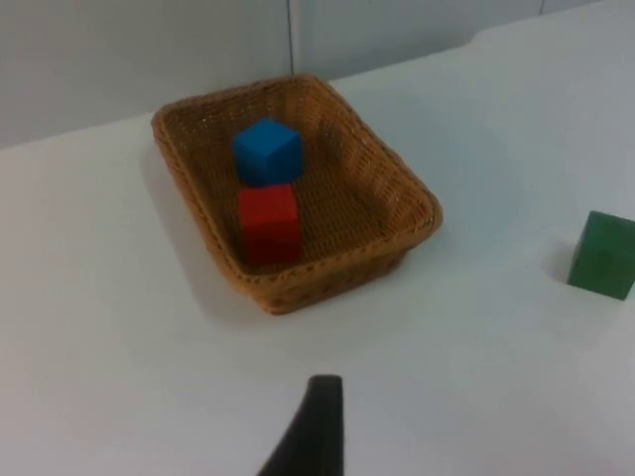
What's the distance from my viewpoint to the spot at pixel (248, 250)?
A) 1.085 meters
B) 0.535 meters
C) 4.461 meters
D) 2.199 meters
B)
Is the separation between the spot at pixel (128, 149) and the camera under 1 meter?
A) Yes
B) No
A)
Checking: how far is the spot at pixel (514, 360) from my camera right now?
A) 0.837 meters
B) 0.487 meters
B)
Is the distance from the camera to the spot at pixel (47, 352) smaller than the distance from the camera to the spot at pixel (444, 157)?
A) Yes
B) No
A)
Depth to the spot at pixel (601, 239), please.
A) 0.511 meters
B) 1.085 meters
A)
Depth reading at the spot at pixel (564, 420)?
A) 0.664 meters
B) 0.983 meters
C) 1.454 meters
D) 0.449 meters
D)
